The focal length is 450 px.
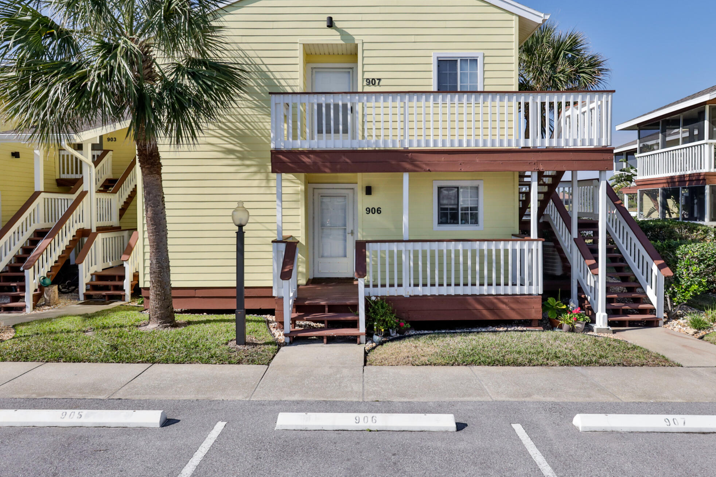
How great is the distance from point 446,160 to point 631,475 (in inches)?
222

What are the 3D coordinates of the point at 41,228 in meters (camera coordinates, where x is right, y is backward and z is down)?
(-8.59, -12.48, -0.29)

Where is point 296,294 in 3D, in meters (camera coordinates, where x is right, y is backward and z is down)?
(-1.13, -8.36, 1.03)

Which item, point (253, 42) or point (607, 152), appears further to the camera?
point (253, 42)

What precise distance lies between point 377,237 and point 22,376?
6.36 m

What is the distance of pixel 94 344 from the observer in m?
7.29

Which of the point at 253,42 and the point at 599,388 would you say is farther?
the point at 253,42

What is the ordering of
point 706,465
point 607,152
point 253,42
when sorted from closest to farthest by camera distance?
point 706,465 < point 607,152 < point 253,42

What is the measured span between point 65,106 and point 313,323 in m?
5.36

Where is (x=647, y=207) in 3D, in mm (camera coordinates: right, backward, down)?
(12965, -19781, -1407)

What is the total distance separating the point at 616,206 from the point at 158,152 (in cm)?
933

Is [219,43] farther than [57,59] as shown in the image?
Yes

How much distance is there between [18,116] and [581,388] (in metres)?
9.27

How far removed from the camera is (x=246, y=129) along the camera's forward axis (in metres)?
9.58

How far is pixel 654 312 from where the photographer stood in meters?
8.75

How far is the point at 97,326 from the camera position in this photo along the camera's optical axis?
8447 millimetres

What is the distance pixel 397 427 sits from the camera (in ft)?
15.3

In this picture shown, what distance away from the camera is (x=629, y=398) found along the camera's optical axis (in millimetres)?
5369

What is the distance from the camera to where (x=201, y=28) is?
7417 mm

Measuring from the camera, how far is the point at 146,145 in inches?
309

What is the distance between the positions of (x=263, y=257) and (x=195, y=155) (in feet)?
8.59

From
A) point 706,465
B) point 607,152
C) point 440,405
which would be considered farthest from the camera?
point 607,152

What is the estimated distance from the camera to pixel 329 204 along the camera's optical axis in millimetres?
10449
